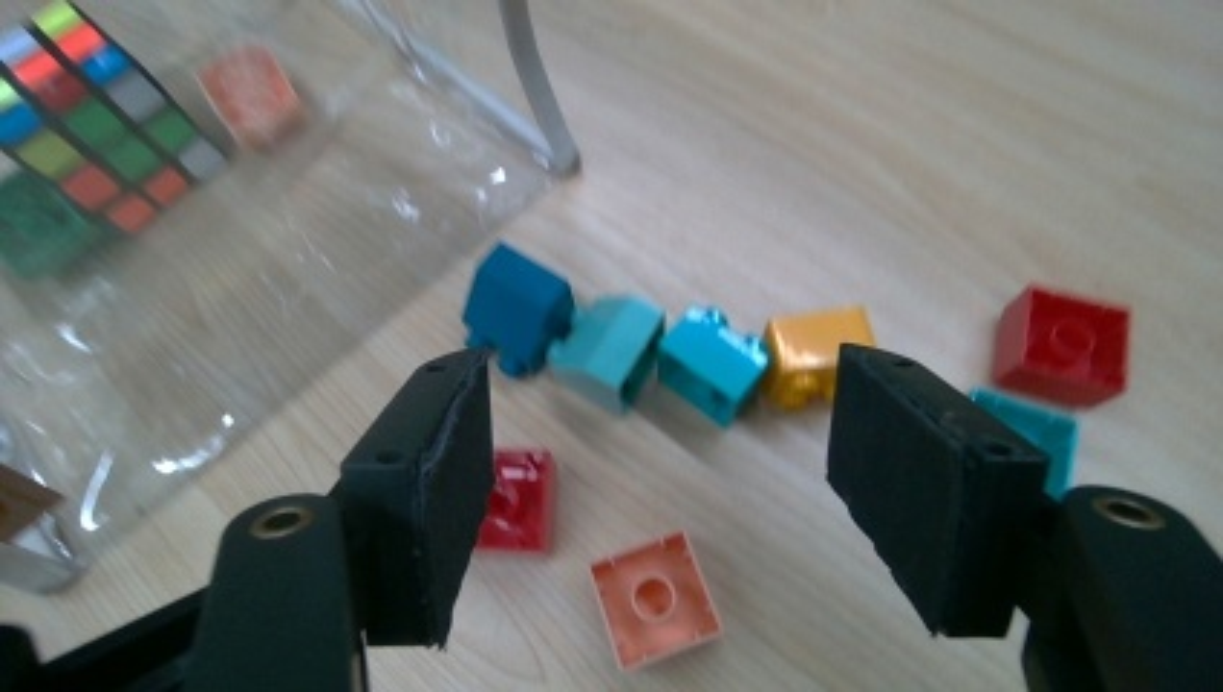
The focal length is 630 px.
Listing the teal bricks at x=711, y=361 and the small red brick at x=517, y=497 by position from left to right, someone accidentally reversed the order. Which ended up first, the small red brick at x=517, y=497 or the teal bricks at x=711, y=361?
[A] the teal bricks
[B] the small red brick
A

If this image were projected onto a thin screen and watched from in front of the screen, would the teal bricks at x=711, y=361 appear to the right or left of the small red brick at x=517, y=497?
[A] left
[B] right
B

